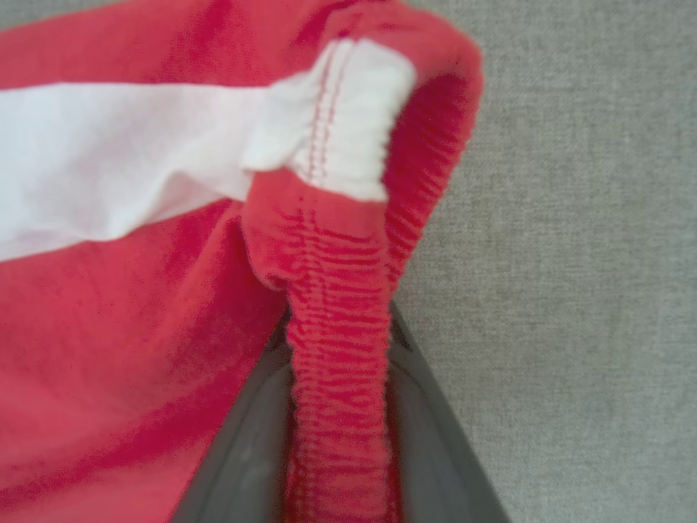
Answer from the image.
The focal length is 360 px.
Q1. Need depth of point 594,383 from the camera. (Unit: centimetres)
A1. 10.2

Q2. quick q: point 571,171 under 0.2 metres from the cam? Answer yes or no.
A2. Yes

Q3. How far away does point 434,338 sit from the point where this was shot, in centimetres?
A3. 10.1

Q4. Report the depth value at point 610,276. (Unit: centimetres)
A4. 9.6

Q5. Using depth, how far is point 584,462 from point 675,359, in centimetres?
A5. 4.1

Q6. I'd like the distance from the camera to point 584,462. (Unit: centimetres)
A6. 10.7

